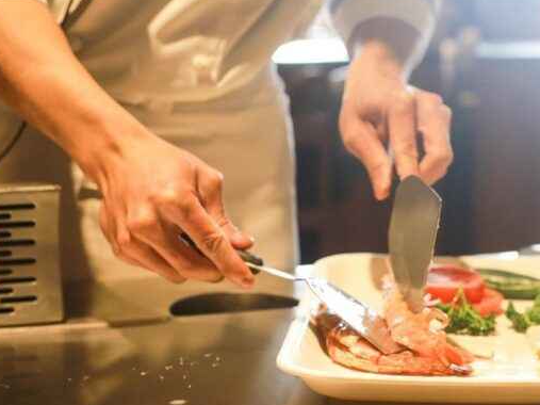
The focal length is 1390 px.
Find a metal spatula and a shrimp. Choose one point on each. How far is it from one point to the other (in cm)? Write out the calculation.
Metal spatula: at (338, 306), depth ≈ 120.2 cm
Shrimp: at (401, 331), depth ≈ 114.5 cm
Difference across the image ≈ 5.6 cm
Depth difference = 120.2 - 114.5 = 5.7 cm
Total distance = sqrt(difference across the image^2 + depth difference^2) = sqrt(5.6^2 + 5.7^2) = 8.0 cm
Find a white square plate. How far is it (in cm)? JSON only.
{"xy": [507, 346], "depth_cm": 126.4}
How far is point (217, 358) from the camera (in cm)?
123.1
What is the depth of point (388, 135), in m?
1.470
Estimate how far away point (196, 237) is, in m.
1.162
